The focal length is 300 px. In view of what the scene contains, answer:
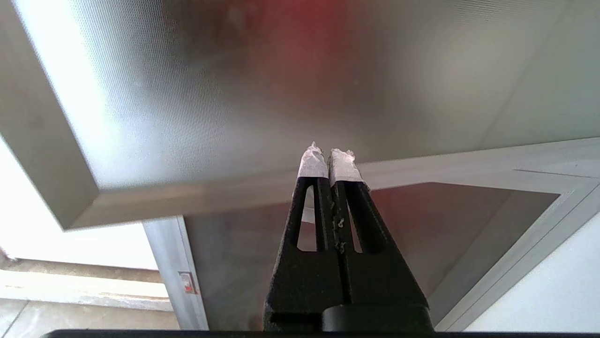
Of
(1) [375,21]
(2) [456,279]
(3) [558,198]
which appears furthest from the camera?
(2) [456,279]

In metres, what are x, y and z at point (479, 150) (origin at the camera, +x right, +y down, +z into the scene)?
(0.204, -0.021, 0.343)

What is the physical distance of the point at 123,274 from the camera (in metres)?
0.975

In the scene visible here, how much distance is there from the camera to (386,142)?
340 millimetres

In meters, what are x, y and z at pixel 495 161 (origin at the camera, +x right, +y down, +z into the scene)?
(0.226, -0.010, 0.348)

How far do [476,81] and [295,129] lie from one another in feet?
0.618

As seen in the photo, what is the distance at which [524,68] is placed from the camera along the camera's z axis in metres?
0.289

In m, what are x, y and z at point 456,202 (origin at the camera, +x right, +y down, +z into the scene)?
(0.225, 0.048, 0.435)

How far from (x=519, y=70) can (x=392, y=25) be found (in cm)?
13.9

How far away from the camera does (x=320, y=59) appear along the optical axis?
0.281m

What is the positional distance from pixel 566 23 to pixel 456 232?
31.4cm

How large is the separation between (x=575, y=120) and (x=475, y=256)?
0.289 m

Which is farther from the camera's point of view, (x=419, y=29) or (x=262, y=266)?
(x=262, y=266)

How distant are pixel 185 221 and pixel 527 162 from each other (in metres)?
0.475

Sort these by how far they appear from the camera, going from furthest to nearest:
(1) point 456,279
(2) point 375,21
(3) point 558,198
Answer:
(1) point 456,279
(3) point 558,198
(2) point 375,21

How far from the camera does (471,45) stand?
275 mm

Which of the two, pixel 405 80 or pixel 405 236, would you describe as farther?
pixel 405 236

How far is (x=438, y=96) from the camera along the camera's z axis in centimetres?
30.2

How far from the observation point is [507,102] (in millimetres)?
309

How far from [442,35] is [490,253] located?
16.20 inches

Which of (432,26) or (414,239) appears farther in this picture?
(414,239)

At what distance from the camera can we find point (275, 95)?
303 millimetres

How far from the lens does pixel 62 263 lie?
97.3cm
